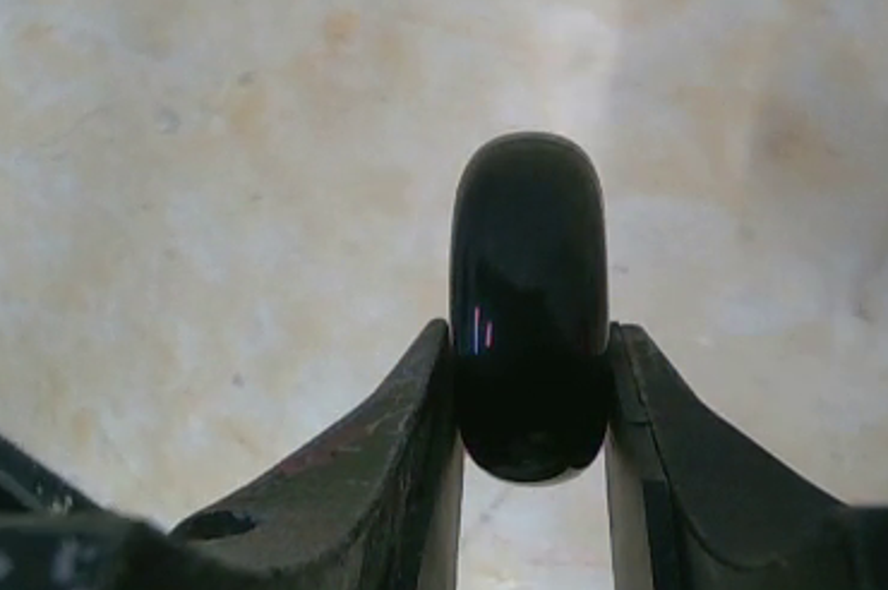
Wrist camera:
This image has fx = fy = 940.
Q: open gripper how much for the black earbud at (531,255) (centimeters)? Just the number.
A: 2.0
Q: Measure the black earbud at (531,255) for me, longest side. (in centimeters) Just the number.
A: 4.6
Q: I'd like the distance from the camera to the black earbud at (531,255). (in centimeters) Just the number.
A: 11.9
